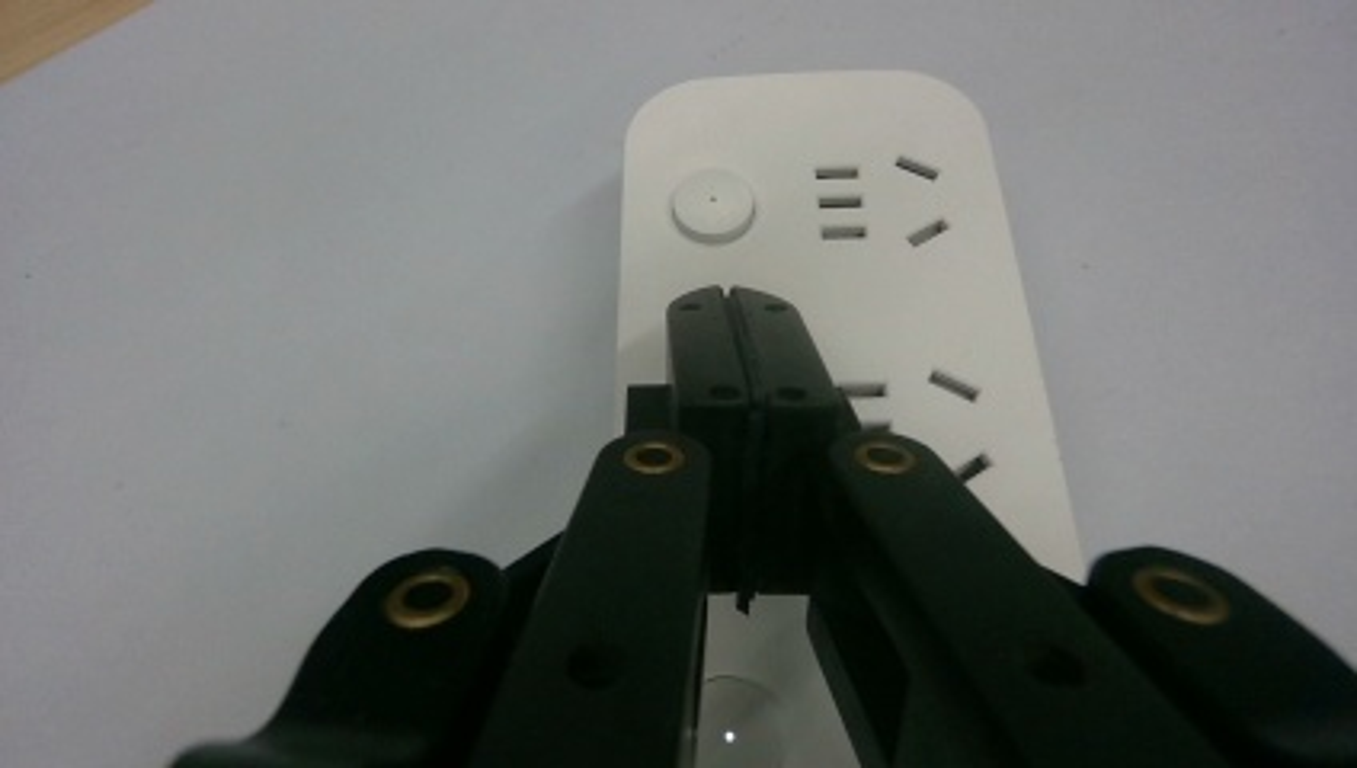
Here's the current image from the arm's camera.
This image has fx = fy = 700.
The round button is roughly 0.014 metres across.
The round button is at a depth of 0.126 metres.
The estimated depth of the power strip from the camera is 0.117 metres.
